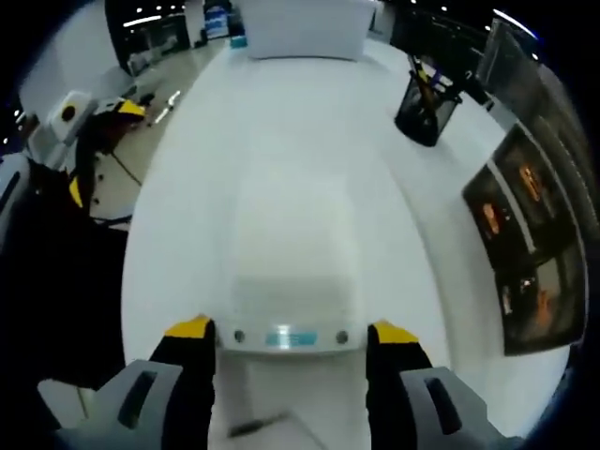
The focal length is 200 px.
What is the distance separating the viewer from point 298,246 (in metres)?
0.163

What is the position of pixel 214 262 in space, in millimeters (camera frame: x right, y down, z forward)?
(-68, 26, 157)

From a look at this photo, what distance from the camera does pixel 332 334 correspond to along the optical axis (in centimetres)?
9.8

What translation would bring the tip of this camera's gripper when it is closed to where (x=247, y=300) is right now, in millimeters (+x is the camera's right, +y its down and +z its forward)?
(-48, -3, 15)

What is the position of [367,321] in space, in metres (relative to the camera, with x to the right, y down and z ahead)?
(0.056, 0.070, 0.137)

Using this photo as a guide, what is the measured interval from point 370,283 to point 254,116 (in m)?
0.263

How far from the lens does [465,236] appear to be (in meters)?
0.167

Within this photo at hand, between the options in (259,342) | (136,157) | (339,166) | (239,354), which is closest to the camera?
(259,342)

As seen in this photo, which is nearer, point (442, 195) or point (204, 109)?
point (442, 195)

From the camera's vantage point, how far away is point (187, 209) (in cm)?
18.0

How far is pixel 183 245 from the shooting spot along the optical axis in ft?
0.535

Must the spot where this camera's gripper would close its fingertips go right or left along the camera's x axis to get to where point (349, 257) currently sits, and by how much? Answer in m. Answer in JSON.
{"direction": "right", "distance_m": 0.034}

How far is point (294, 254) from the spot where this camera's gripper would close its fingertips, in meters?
0.050

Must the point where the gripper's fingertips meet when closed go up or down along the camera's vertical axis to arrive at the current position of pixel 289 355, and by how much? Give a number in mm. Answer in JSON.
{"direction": "down", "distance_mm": 36}

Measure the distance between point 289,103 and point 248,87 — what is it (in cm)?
11.8

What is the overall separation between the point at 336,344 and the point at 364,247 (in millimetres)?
92

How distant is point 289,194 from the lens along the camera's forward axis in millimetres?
188

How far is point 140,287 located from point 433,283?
277 millimetres

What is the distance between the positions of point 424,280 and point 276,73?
47.8cm

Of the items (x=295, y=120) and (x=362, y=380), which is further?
(x=295, y=120)

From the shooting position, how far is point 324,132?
234mm

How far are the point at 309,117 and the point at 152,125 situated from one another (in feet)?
7.777

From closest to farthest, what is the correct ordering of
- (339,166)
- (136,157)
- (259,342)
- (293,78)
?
(259,342), (339,166), (293,78), (136,157)

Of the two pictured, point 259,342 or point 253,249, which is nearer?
point 259,342

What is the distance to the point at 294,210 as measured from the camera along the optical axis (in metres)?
0.180

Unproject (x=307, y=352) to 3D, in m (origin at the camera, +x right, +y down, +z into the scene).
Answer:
(0.007, 0.065, 0.094)

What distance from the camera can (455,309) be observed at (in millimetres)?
134
